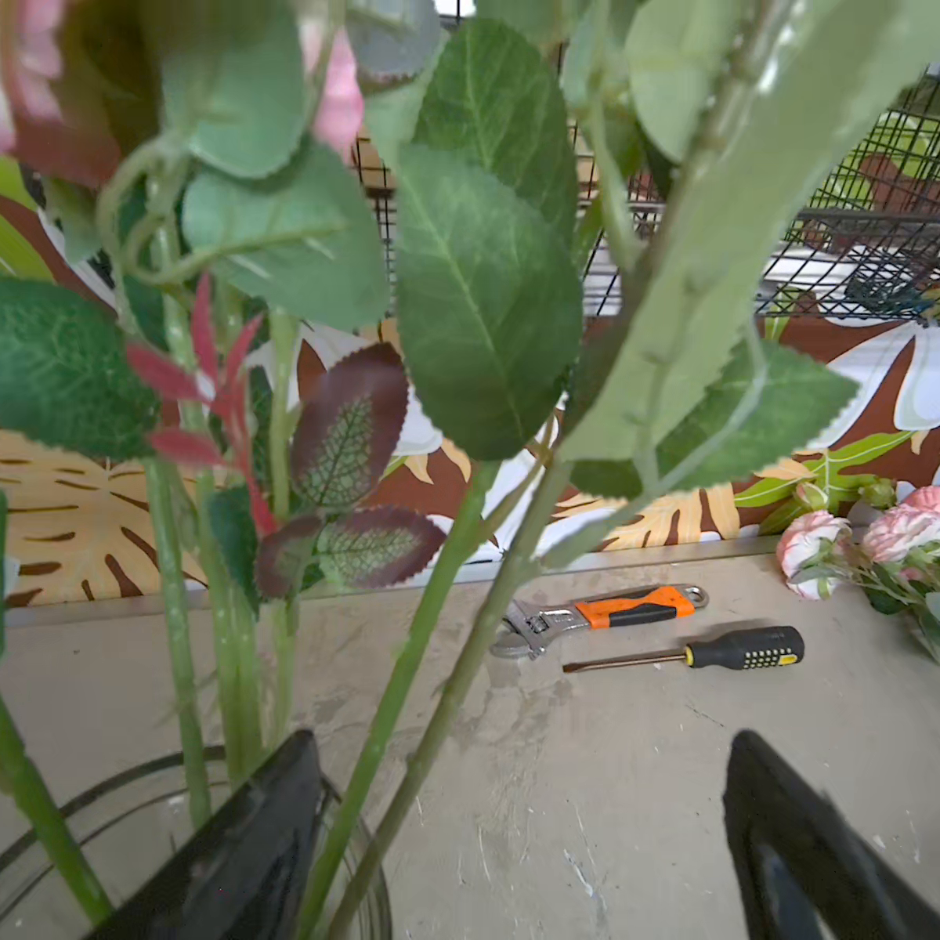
the screwdriver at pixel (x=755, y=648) fingertip range (centimeters): 37.0
L/R offset from the fingertips to the stem at pixel (x=468, y=533) (centimeters): left by 1.2
the stem at pixel (x=468, y=533) ahead of fingertips along the approach axis (centimeters): 2.7
